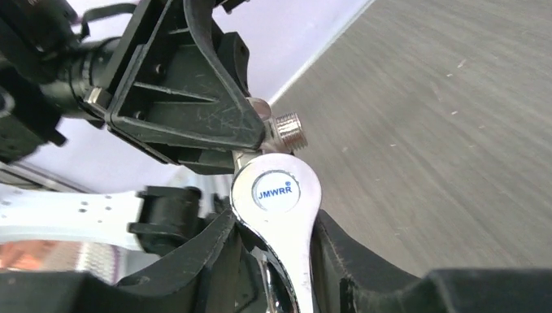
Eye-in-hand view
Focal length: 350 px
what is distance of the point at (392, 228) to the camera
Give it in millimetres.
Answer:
355 millimetres
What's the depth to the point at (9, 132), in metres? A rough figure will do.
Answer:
0.27 metres
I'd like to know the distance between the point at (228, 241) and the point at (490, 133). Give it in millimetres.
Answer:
315 millimetres
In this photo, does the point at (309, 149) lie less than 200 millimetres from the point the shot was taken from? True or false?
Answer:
False
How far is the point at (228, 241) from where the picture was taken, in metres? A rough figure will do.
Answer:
0.11 metres
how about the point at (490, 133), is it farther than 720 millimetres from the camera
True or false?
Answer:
False
